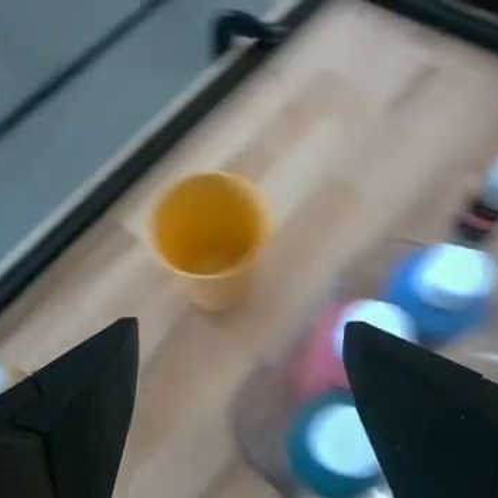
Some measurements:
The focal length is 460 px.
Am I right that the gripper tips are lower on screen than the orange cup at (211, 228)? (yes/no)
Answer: Yes.
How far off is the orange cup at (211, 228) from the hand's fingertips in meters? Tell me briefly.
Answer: Roughly 0.256 meters.
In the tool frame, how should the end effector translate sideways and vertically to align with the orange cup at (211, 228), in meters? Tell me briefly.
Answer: Go 0.003 meters left and 0.045 meters down.
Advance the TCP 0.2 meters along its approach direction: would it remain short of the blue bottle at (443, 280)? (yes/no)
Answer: no
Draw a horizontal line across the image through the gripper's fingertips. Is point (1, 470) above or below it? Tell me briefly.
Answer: Point (1, 470) appears below the gripper's fingertips in the image.
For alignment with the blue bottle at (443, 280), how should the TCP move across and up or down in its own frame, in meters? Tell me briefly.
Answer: It's 0.102 meters right and 0.026 meters down.
